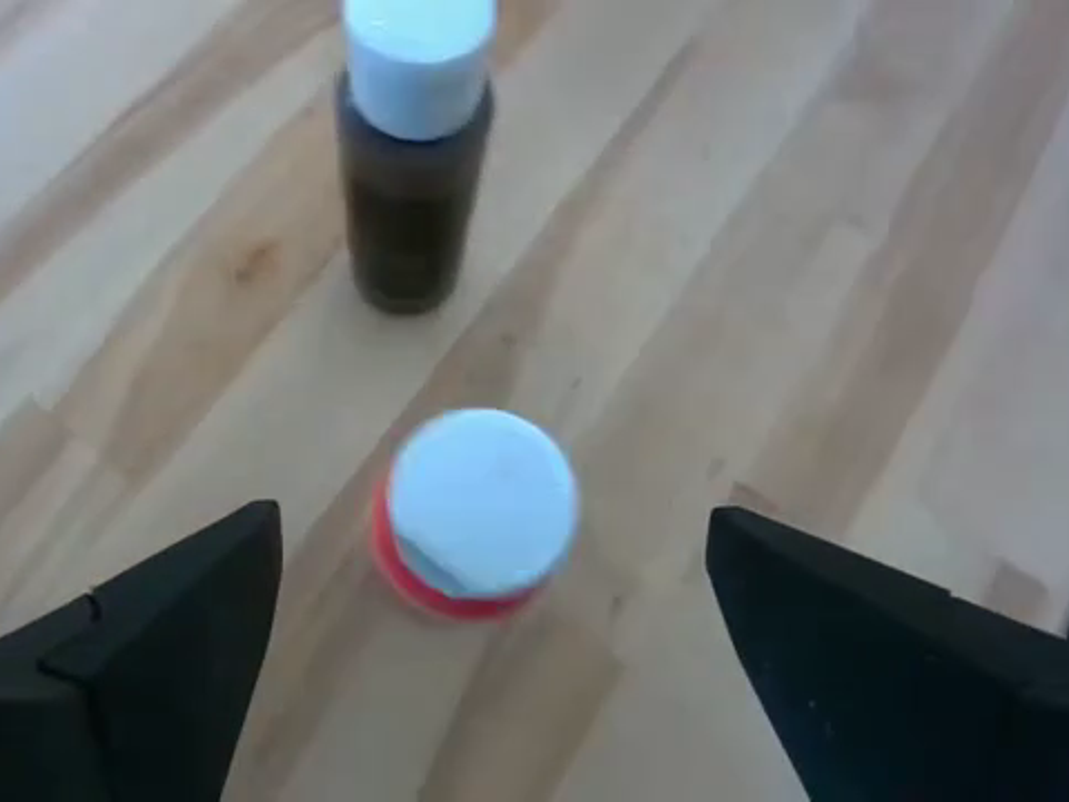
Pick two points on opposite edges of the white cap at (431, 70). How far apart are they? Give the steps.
True size ≈ 2.5 cm
Endpoints: (348, 70), (486, 70)
Apparent size = 486 - 348 = 138 px
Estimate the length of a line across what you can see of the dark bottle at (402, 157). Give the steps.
True size ≈ 3.0 cm
Endpoints: (339, 157), (482, 157)
Apparent size = 482 - 339 = 143 px
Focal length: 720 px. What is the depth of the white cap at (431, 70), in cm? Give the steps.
Depth = focal length · true size / apparent size = 720 · 2.5 / 138 = 13.0 cm
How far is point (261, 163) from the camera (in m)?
0.227
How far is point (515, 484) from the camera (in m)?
0.105
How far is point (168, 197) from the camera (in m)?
0.222
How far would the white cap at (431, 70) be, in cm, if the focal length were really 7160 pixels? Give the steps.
Depth = focal length · true size / apparent size = 7160 · 2.5 / 138 = 129.7 cm
